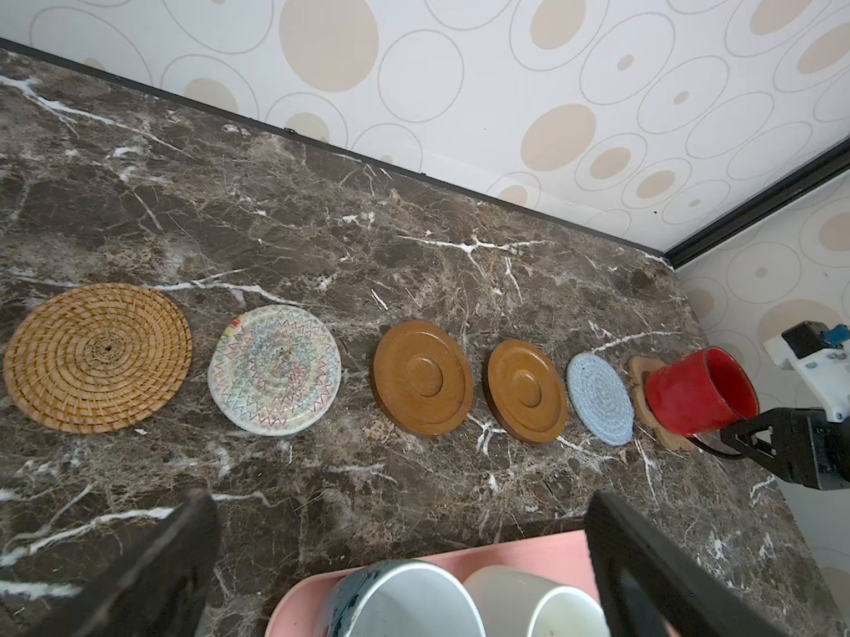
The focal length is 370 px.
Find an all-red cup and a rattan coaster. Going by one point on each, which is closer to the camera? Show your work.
All-red cup: pixel (698, 393), depth ≈ 43.9 cm
Rattan coaster: pixel (95, 365), depth ≈ 26.1 cm
Comparison: 26.1 < 43.9
Answer: rattan coaster
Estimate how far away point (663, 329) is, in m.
0.615
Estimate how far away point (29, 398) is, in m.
0.239
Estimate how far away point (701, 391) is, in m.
0.438
